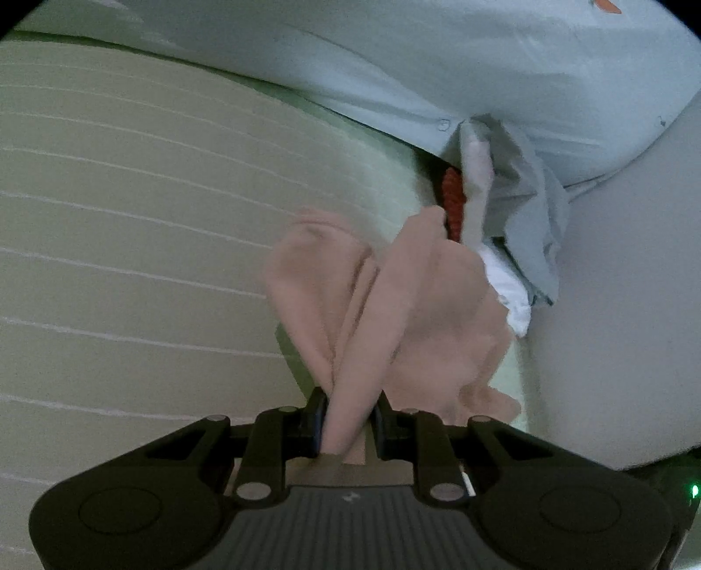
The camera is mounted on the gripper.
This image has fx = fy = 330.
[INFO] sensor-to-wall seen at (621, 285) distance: 45.8 centimeters
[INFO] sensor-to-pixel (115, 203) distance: 17.8 centimeters
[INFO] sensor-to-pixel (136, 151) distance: 19.9 centimeters
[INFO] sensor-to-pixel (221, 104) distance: 28.2 centimeters
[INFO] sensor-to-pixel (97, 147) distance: 17.3 centimeters
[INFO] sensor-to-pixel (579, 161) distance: 45.9 centimeters
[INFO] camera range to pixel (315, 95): 38.2 centimeters
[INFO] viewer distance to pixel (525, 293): 47.0 centimeters
